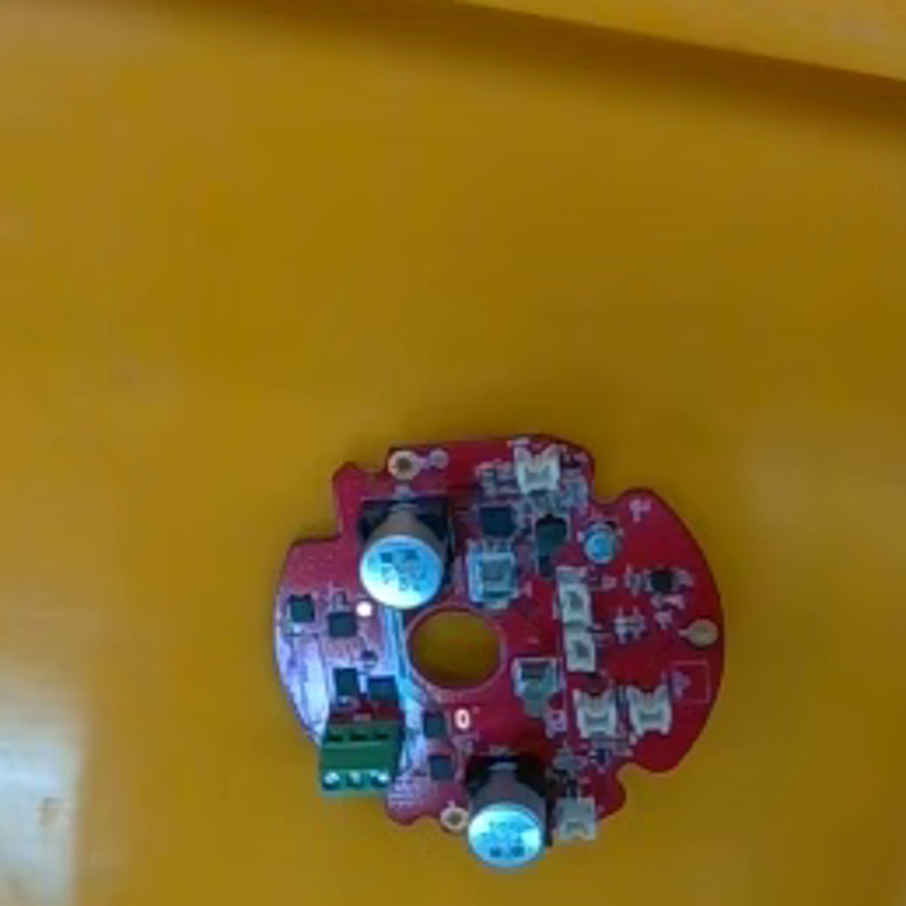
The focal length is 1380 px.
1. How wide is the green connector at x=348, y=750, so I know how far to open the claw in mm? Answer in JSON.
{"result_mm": 17}
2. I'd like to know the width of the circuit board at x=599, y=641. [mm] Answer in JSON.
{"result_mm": 90}
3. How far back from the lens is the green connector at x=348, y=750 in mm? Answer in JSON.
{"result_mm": 284}
